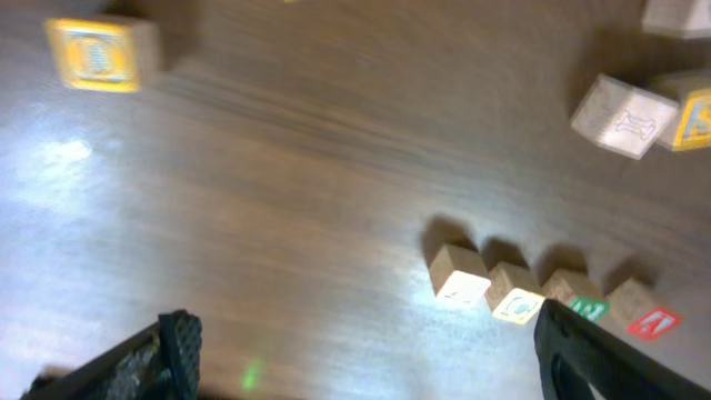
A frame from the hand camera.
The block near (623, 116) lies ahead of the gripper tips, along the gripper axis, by 12.0 centimeters.
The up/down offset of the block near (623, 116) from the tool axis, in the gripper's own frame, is 2.9 centimeters up.
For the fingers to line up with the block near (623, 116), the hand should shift 14.2 centimeters to the right.
